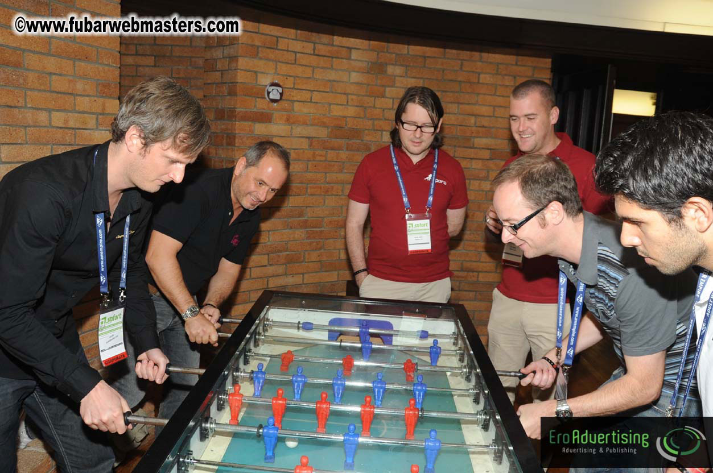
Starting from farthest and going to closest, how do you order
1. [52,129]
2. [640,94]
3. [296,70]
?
1. [640,94]
2. [296,70]
3. [52,129]

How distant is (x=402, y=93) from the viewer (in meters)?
4.46

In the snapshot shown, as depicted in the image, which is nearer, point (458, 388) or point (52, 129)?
point (458, 388)

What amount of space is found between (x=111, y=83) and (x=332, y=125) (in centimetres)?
184

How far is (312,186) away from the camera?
4328 mm

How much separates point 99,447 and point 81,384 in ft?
2.03

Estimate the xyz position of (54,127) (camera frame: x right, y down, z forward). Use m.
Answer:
(-1.37, -0.49, 2.55)

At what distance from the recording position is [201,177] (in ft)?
8.68

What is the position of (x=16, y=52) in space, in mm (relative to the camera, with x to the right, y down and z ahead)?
(-1410, -763, 2330)

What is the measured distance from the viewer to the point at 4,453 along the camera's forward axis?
185cm

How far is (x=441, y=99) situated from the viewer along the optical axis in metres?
4.55

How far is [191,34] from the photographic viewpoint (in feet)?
14.8

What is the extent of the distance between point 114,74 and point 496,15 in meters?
2.82

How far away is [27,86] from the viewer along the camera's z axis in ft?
7.89

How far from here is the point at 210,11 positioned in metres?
3.88

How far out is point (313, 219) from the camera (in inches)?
173

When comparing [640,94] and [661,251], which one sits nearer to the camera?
[661,251]

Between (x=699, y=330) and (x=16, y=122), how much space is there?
8.64 ft

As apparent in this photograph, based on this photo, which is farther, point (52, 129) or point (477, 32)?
point (477, 32)

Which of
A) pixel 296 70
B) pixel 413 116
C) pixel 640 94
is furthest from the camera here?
pixel 640 94

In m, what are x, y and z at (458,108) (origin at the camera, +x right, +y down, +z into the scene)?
(0.83, -1.04, 4.58)

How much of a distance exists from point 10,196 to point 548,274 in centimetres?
242

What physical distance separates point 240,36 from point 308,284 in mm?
1895
